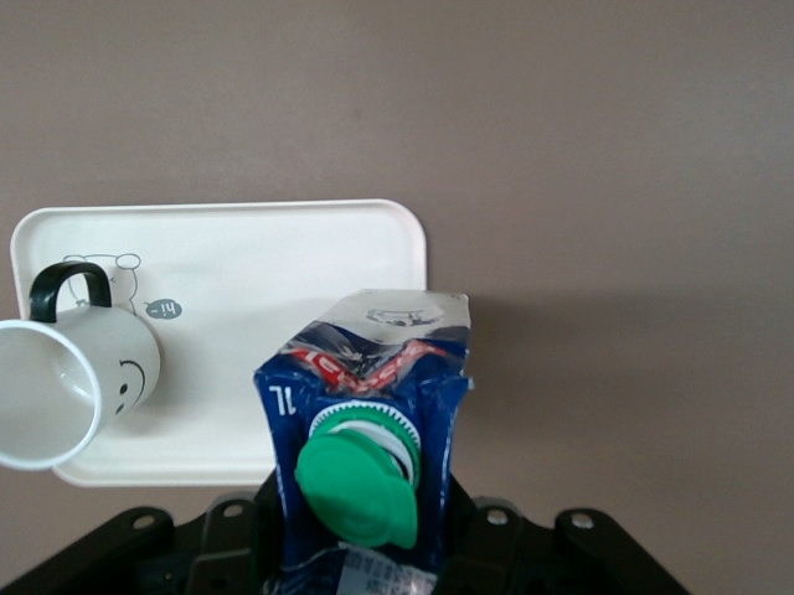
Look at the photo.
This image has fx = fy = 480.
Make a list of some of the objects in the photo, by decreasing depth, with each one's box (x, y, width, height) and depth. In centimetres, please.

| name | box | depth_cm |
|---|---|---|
| white tray | [11, 200, 416, 286] | 36.9 |
| white mug | [0, 262, 160, 208] | 36.2 |

